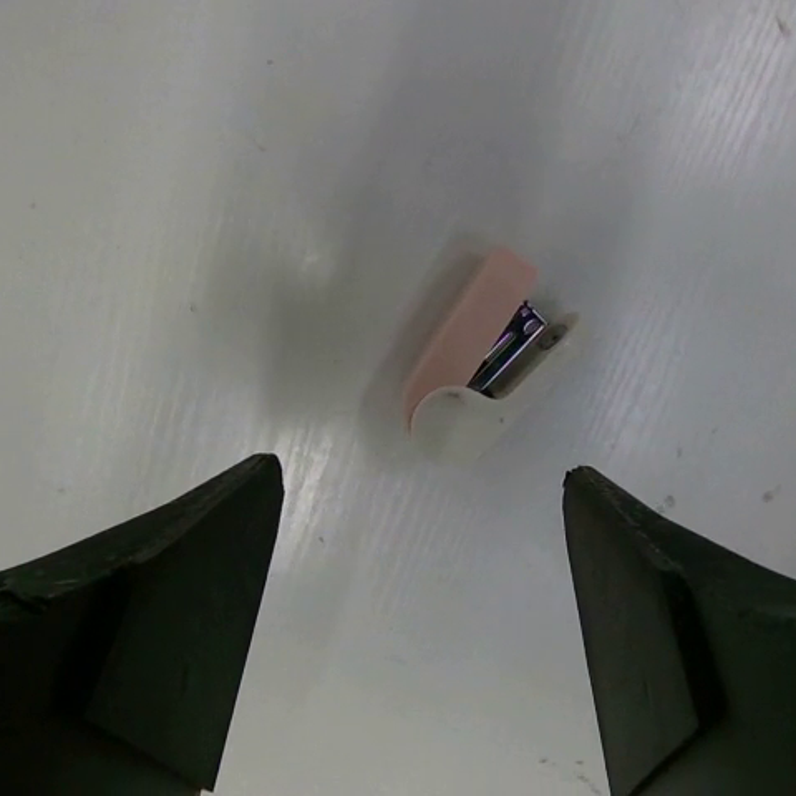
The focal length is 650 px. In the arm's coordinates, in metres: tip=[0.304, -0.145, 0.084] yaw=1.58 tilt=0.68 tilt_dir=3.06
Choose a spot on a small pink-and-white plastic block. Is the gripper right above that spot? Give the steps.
Small pink-and-white plastic block: at (455, 357)
Going straight down, the gripper lands at: (415, 424)
Offset right in the image: about 0.012 m
Offset up in the image: about 0.020 m
Image right, in the arm's axes = (cos(yaw), sin(yaw)) = (cos(1.58), sin(1.58)) = (-0.009, 1.000)
Image up, in the arm's axes = (-sin(yaw), cos(yaw)) = (-1.000, -0.009)
Move = offset right * image right + offset up * image up = 0.012 * (-0.009, 1.000) + 0.020 * (-1.000, -0.009) = (-0.020, 0.012) m
Target = tip + move = (0.304, -0.145) + (-0.020, 0.012) = (0.284, -0.133) m
Distance to move = sqrt((-0.020)^2 + 0.012^2) = 0.023 m
Lined up (within 0.02 m)? 0.023 >= 0.02, so no
